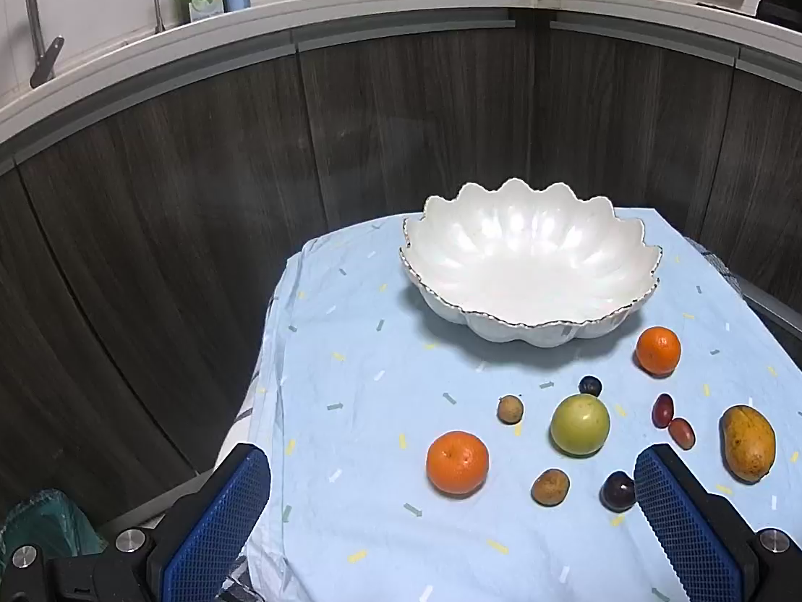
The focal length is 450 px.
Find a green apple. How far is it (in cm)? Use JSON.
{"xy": [579, 427], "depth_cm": 31.8}
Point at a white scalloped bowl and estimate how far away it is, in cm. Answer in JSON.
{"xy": [547, 268], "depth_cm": 52.8}
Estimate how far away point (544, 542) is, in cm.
28.2
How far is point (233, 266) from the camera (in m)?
0.59
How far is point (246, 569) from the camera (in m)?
0.26
